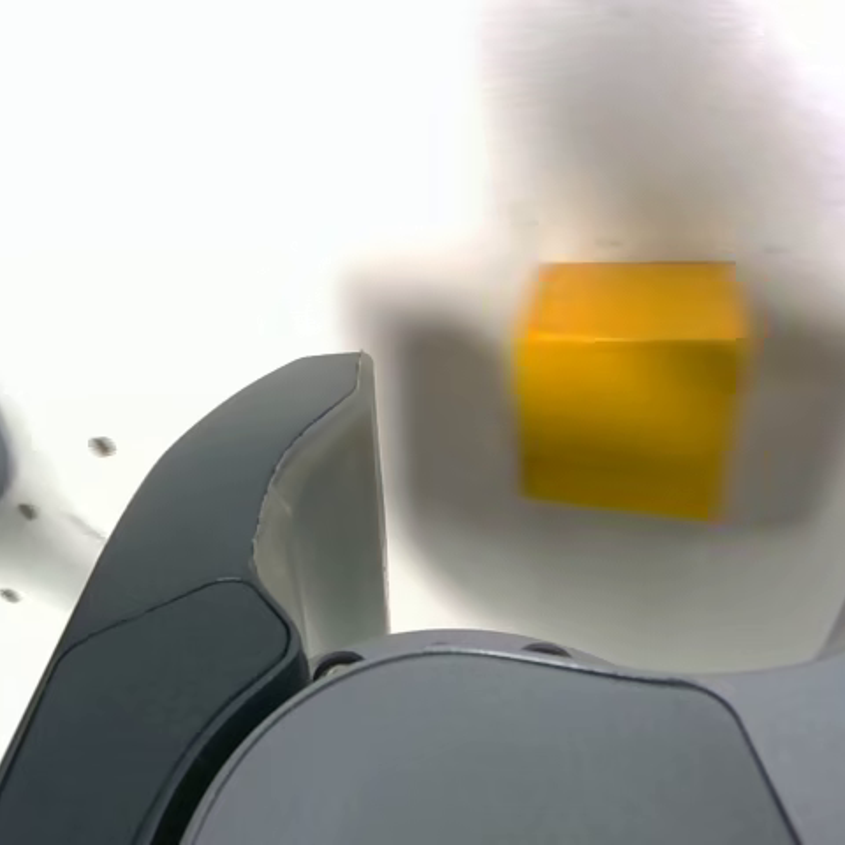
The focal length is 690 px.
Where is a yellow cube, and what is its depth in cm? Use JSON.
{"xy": [634, 351], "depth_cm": 12.2}
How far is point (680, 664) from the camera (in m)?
0.208
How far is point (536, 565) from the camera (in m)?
0.208
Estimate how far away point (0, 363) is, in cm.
24.4
